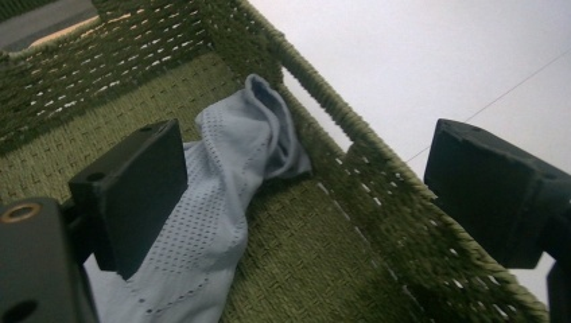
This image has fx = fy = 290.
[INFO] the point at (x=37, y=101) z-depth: 27 cm.
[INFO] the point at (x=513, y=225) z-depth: 7 cm.
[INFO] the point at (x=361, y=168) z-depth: 18 cm.
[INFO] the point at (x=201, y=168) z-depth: 20 cm.
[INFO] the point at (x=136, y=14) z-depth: 27 cm.
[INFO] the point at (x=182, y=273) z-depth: 17 cm.
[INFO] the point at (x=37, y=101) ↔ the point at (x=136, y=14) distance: 13 cm.
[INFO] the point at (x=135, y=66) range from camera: 31 cm.
